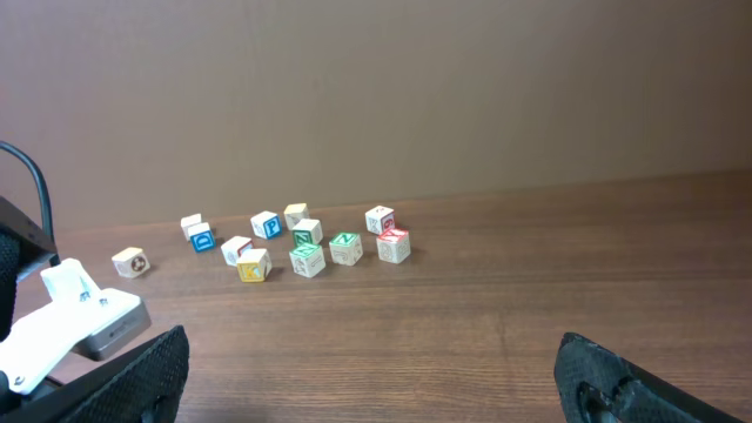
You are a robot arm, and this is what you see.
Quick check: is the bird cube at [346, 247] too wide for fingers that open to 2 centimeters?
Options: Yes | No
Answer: Yes
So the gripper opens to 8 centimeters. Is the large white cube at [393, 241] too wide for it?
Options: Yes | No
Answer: No
